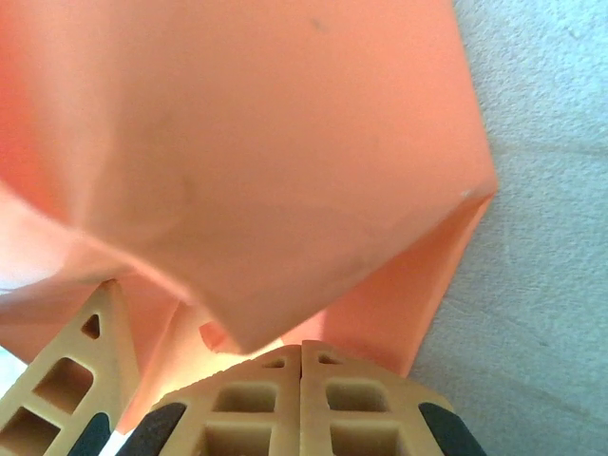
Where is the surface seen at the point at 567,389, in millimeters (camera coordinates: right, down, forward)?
(47, 29, 65)

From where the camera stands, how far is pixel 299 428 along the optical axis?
0.058 meters

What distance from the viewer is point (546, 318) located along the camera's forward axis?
6.6cm

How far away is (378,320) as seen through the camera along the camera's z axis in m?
0.088

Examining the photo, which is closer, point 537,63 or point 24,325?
point 537,63

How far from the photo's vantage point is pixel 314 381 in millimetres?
72

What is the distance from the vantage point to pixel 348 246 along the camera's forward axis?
0.211 ft

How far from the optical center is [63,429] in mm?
86

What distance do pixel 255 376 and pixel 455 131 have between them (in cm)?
6.0

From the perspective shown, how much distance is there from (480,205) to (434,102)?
0.021m

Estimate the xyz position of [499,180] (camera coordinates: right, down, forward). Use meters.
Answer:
(0.037, -0.008, 0.069)

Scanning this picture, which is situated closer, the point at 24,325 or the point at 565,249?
the point at 565,249

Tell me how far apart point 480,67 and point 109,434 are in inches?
4.57

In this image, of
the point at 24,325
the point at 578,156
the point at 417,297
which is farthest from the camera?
the point at 24,325

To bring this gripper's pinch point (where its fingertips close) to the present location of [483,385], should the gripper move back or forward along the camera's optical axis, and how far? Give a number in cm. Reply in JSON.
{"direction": "back", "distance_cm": 1.8}

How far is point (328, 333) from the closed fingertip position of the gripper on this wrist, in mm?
10

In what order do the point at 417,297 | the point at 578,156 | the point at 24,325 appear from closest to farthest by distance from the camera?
1. the point at 578,156
2. the point at 417,297
3. the point at 24,325

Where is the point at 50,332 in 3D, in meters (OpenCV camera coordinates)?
(-0.085, 0.036, 0.126)

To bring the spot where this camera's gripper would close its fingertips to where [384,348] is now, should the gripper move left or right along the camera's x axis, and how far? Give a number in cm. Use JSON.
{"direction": "right", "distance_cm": 1.9}

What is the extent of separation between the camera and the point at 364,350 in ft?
0.302

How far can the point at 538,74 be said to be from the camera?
0.063 metres

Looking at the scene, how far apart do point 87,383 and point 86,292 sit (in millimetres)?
28

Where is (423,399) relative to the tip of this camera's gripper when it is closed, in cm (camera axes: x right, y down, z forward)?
(2.1, -0.3, -2.9)

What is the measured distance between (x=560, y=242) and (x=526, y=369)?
2.5cm

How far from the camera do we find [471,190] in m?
0.068

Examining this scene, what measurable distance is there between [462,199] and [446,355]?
3.5 centimetres
